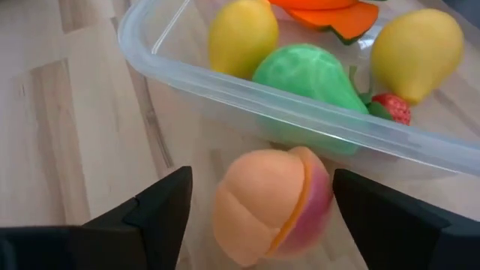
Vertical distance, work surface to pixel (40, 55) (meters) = 0.000
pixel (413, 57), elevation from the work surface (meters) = 0.035
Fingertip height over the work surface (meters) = 0.033
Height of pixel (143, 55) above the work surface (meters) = 0.068
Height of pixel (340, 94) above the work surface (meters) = 0.045
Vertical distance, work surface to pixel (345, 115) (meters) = 0.067
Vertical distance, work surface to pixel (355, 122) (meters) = 0.065
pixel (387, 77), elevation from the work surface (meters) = 0.025
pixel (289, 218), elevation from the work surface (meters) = 0.047
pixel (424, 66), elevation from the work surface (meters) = 0.034
